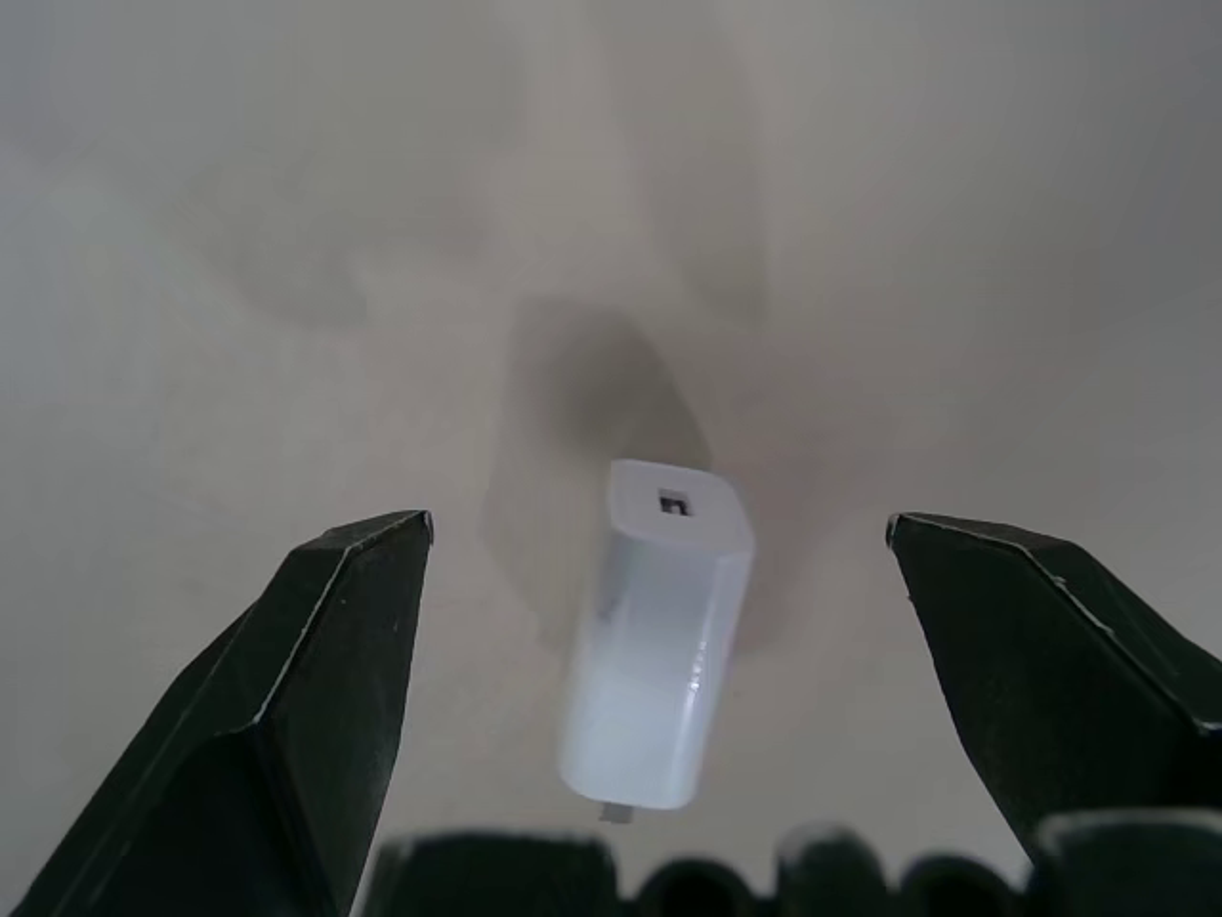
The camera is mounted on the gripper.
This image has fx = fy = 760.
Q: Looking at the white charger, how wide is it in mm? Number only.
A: 24
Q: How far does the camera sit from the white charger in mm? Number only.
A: 117
